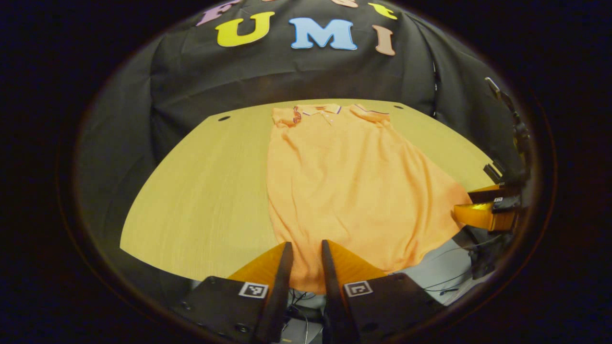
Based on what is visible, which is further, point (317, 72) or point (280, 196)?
point (317, 72)

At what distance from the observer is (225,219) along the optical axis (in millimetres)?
187

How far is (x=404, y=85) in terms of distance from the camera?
66.4cm

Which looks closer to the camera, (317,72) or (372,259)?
(372,259)

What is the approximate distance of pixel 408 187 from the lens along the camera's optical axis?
0.669ft

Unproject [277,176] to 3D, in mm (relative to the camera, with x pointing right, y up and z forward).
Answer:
(-48, -8, 251)

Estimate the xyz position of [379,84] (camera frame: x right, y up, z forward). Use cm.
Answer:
(43.7, 59.9, 69.8)

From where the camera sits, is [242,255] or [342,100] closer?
[242,255]

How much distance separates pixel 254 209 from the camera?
201 mm

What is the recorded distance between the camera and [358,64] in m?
0.62

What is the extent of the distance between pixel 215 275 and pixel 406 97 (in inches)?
46.50

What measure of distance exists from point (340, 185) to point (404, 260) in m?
0.15

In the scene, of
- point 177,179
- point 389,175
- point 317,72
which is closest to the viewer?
point 389,175

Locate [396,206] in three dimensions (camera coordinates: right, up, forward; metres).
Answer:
(0.126, -0.053, 0.182)

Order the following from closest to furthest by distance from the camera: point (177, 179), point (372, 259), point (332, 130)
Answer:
point (372, 259), point (177, 179), point (332, 130)

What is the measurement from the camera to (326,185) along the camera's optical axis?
227 mm

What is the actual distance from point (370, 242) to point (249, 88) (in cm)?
89.9

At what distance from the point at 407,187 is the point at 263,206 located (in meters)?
0.22

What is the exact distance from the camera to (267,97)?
73.2 cm

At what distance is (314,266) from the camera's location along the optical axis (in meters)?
0.13

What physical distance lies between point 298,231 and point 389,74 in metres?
1.02

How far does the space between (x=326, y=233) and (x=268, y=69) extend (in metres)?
0.87

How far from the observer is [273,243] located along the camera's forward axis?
0.16 meters
